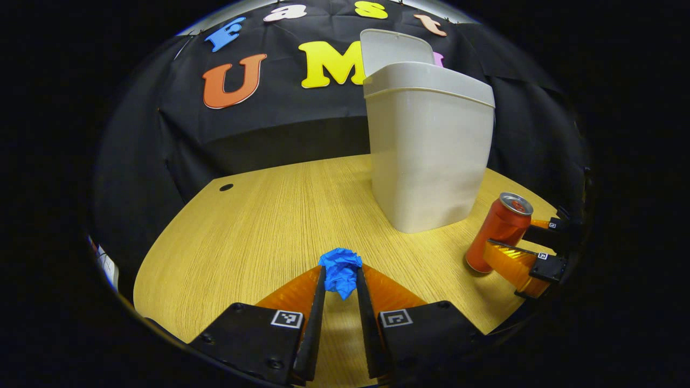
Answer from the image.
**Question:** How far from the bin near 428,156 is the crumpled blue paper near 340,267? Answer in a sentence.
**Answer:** The crumpled blue paper near 340,267 and the bin near 428,156 sit about 16.1 cm from each other.

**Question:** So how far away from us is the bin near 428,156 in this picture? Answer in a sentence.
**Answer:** The bin near 428,156 appears at a camera distance of 17.5 cm.

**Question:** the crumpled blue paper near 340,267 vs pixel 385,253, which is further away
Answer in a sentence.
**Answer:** For the crumpled blue paper near 340,267 versus pixel 385,253, the deeper object is pixel 385,253.

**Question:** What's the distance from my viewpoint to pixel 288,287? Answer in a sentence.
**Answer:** The range from the camera to pixel 288,287 is 9.8 cm.

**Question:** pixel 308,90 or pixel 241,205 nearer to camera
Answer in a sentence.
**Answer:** Comparing pixel 308,90 and pixel 241,205, the smaller distance from the camera belongs to pixel 241,205.

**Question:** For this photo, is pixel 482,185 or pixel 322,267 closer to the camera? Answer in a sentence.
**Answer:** Measured from the camera, the closer of pixel 482,185 and pixel 322,267 is pixel 322,267.

